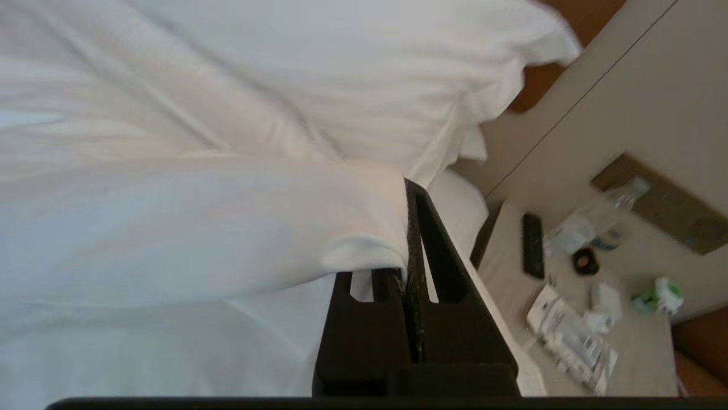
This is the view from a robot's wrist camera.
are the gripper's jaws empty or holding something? they're pinching a bit of white fabric.
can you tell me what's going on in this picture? a black gripper is holding a fold of white fabric over a bed, with a cluttered bedside surface off to the right.
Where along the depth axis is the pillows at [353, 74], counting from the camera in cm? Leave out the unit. 51.1
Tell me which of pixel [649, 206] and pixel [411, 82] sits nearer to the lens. pixel [411, 82]
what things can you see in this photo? there's white bedding, a black gripper, a clear plastic bottle, a dark remote-like object, a roll of tape or something similar, a flat packet and a few small items on a bedside surface.
